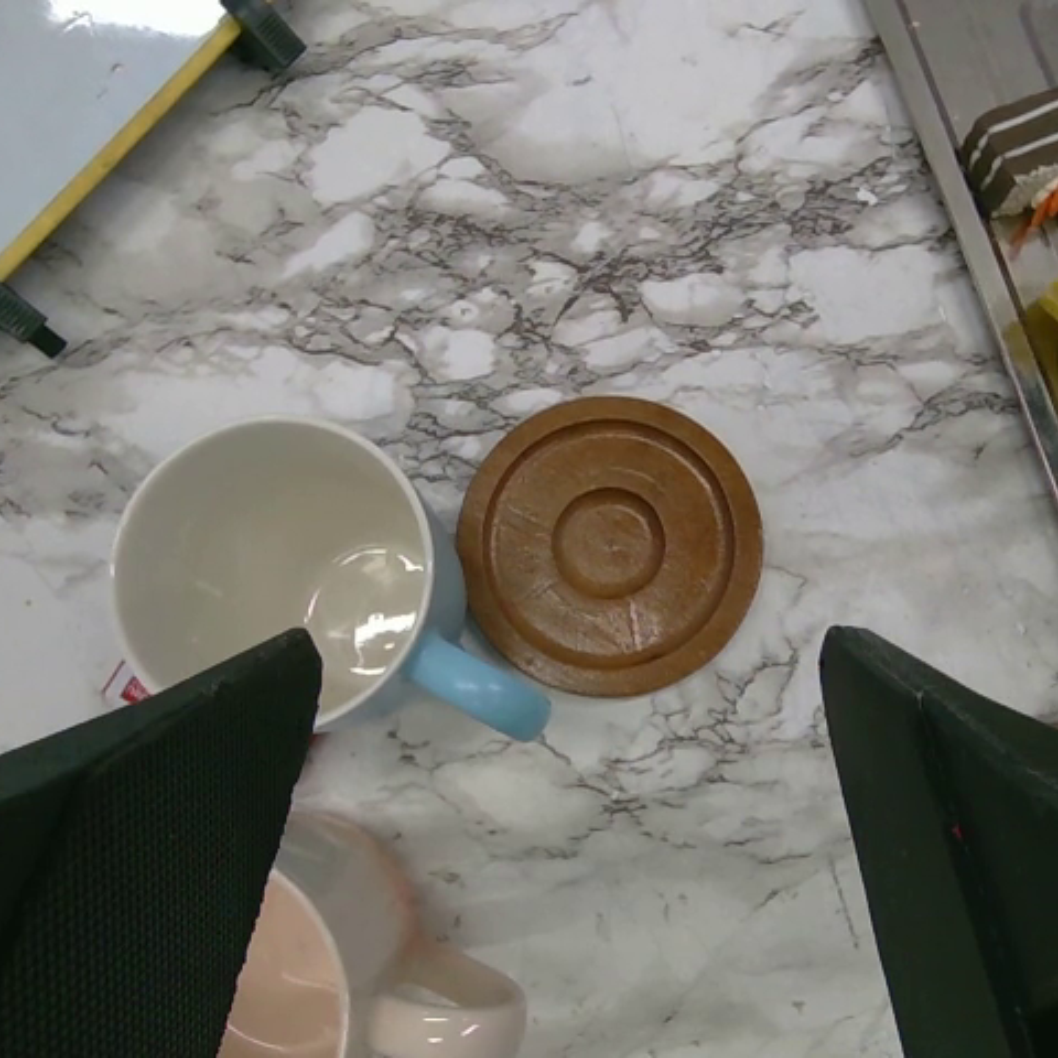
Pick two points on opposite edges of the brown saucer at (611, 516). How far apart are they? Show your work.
True span ~ 10.8 cm
Edges: (610, 397), (610, 695)
Span in pixels = 695 - 397 = 298 px
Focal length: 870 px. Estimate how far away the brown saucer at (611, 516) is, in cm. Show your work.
Depth = focal length * true span / span in pixels = 870 * 10.8 / 298 = 31.5 cm
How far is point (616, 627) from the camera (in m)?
0.31
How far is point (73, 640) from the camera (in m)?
0.32
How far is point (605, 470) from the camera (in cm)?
31.7
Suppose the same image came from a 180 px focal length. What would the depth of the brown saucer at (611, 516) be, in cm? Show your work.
Depth = focal length * true span / span in pixels = 180 * 10.8 / 298 = 6.5 cm
